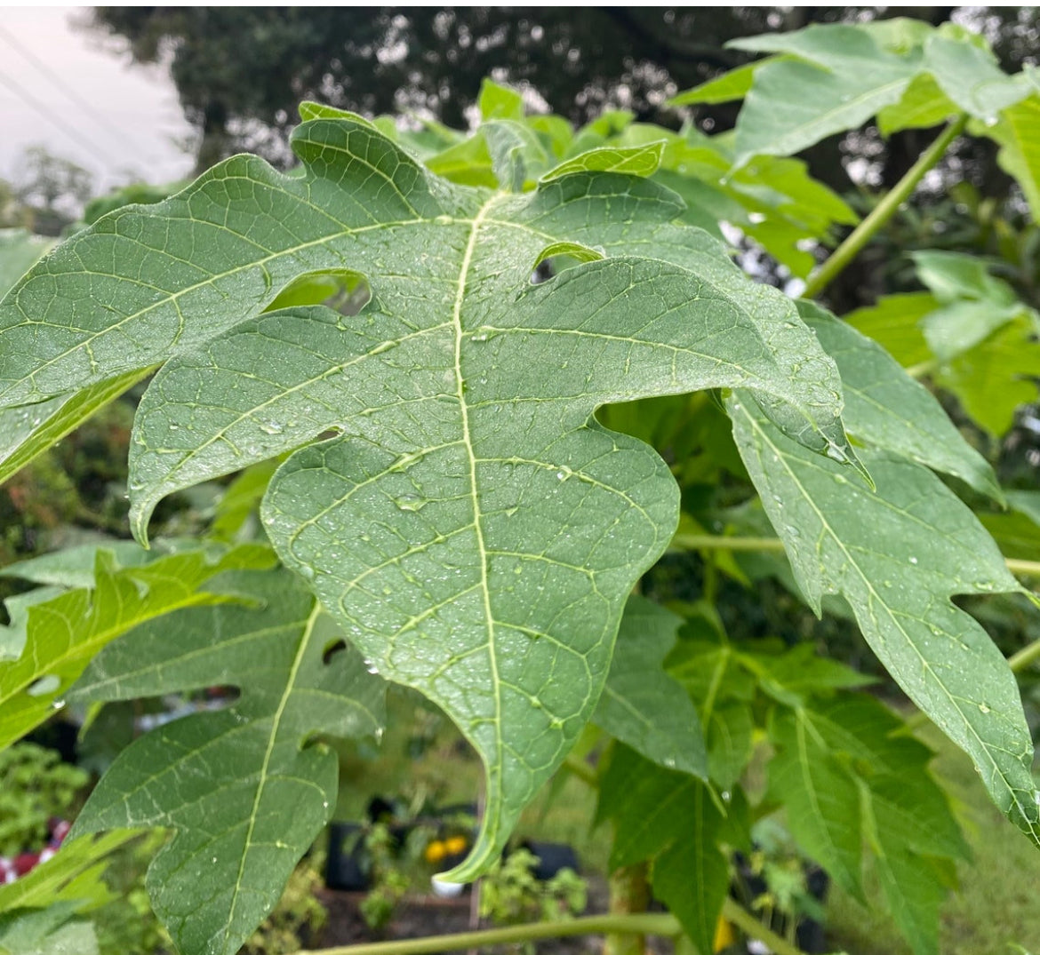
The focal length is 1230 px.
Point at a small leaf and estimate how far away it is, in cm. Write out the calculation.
Location: (818, 89)
Opposite edges: (736, 123), (916, 51)
Apparent span = √((916 - 736)² + (123 - 51)²) = 194 px
True span ≈ 11.7 cm
Distance from the camera = focal length · true span / apparent span = 1230 · 11.7 / 194 = 74.2 cm
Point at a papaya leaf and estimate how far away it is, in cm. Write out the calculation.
Location: (895, 406)
Opposite edges: (797, 306), (1002, 500)
Apparent span = √((1002 - 797)² + (500 - 306)²) = 282 px
True span ≈ 13.4 cm
Distance from the camera = focal length · true span / apparent span = 1230 · 13.4 / 282 = 58.4 cm
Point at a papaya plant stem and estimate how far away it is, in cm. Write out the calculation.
Location: (883, 210)
Opposite edges: (804, 298), (966, 116)
Apparent span = √((966 - 804)² + (298 - 116)²) = 244 px
True span ≈ 15.8 cm
Distance from the camera = focal length · true span / apparent span = 1230 · 15.8 / 244 = 79.6 cm
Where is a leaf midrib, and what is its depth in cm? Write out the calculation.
Location: (477, 502)
Opposite edges: (477, 861), (483, 206)
Apparent span = √((483 - 477)² + (861 - 206)²) = 655 px
True span ≈ 24.2 cm
Distance from the camera = focal length · true span / apparent span = 1230 · 24.2 / 655 = 45.4 cm
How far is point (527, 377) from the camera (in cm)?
47.2
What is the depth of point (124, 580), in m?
0.623
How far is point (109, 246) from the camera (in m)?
0.493
